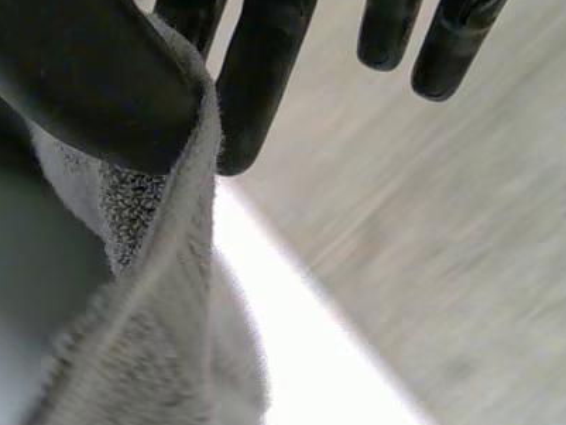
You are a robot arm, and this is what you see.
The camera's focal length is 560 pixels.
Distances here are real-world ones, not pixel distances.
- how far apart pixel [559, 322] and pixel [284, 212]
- 346 mm
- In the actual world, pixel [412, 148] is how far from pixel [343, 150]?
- 89 mm
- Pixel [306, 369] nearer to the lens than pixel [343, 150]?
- yes
